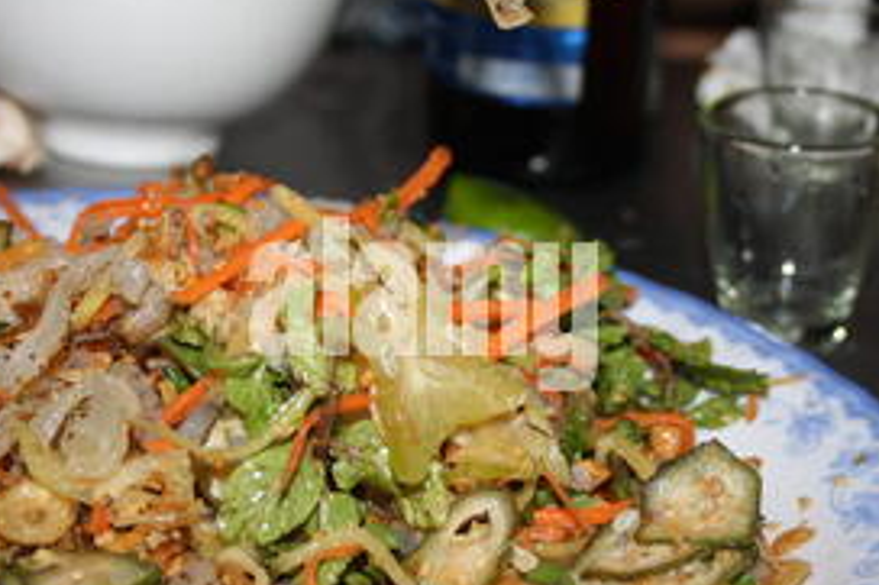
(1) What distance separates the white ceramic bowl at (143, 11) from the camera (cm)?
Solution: 65.4
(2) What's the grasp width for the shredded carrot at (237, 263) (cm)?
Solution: 0.4
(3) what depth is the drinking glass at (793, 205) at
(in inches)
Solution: 24.4
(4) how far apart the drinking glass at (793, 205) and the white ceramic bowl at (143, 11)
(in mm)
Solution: 175
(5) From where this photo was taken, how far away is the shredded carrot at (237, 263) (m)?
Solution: 0.507
